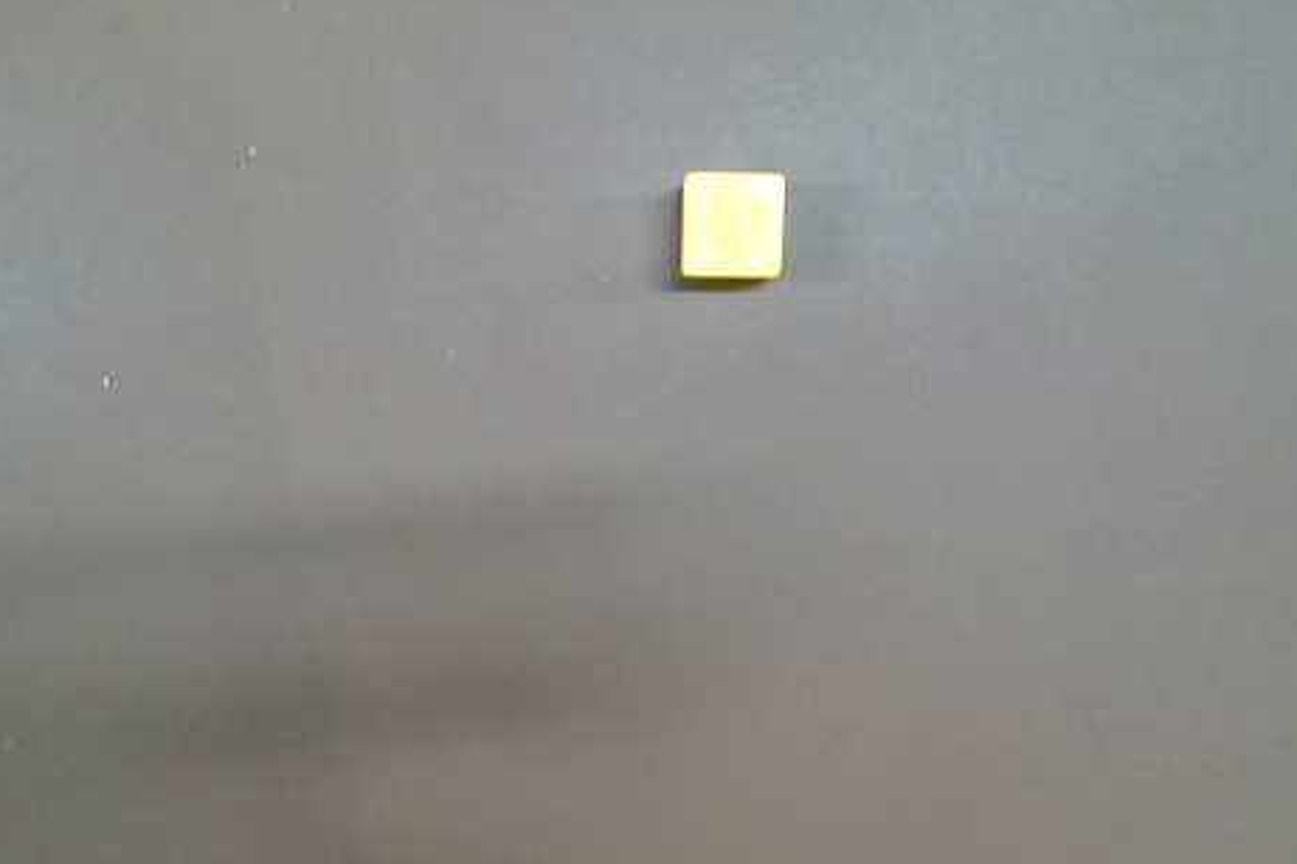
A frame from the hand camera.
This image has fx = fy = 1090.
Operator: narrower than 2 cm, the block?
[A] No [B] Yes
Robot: A
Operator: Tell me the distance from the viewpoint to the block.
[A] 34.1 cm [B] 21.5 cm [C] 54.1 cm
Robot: C
